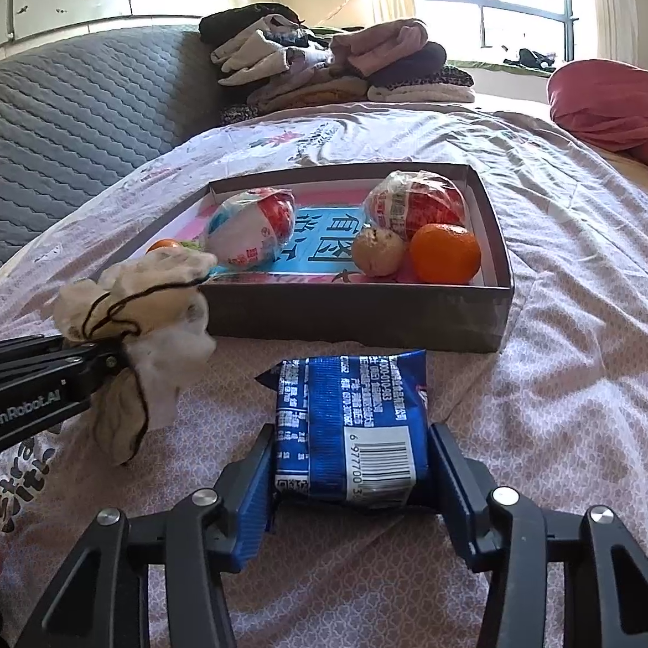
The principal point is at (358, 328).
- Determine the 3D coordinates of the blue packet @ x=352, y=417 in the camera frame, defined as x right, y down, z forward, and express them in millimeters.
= (-1, 24, 109)
